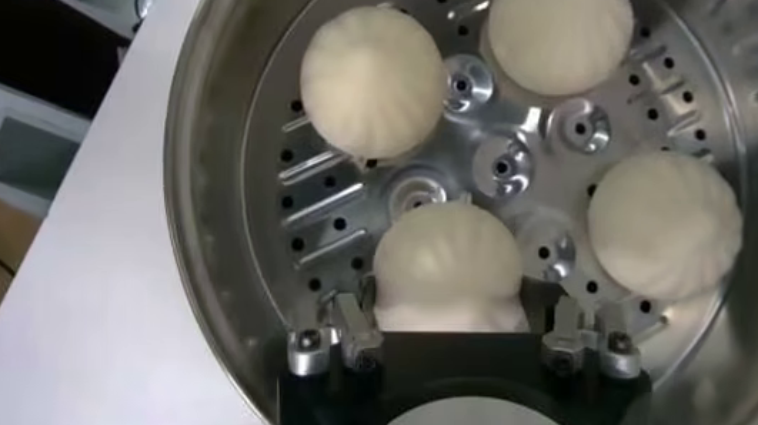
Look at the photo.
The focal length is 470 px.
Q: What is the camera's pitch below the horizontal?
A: approximately 83 degrees
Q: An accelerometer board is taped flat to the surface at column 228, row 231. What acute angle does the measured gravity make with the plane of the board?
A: approximately 2 degrees
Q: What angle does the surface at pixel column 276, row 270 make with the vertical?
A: approximately 68 degrees
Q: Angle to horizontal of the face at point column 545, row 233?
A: approximately 3 degrees
